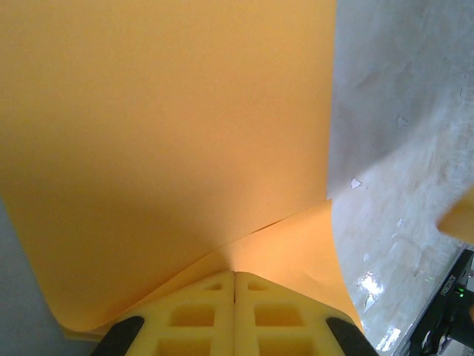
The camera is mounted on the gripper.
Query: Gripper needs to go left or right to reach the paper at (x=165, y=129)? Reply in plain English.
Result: In the photo, the paper at (x=165, y=129) is found to the left of the gripper.
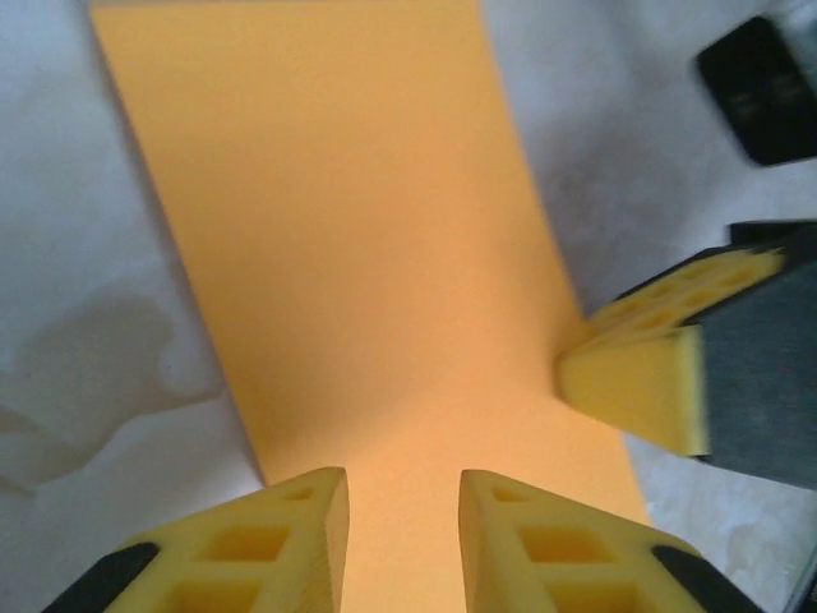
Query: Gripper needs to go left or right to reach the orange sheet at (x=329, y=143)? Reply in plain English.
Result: In the photo, the orange sheet at (x=329, y=143) is found to the left of the gripper.
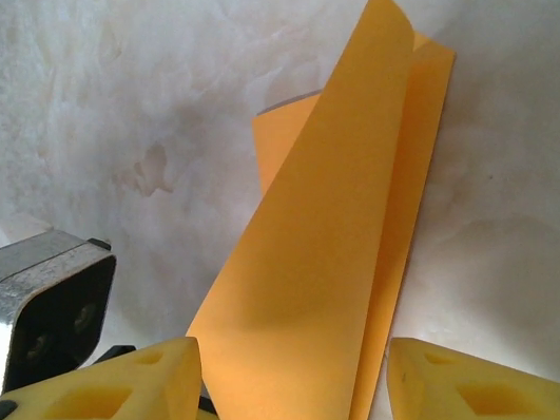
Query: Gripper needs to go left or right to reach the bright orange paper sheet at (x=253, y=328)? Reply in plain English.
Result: In the photo, the bright orange paper sheet at (x=253, y=328) is found to the left of the gripper.
